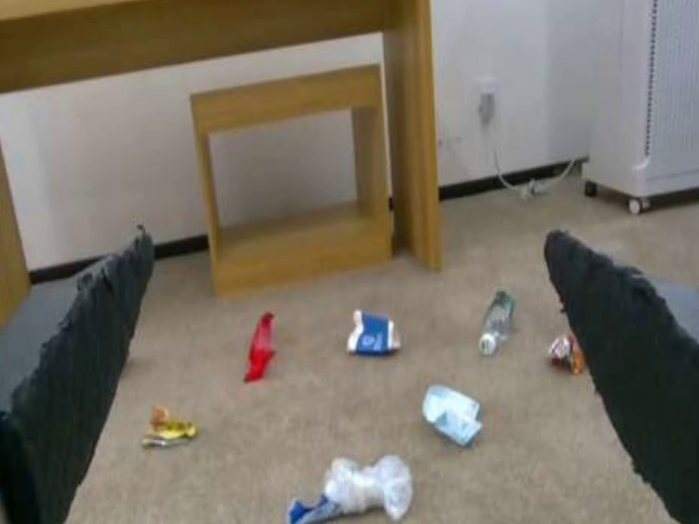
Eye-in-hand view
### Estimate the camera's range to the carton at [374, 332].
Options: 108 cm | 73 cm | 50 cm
108 cm

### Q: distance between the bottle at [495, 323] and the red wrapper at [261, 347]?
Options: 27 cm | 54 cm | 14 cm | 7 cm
54 cm

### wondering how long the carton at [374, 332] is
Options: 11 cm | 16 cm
11 cm

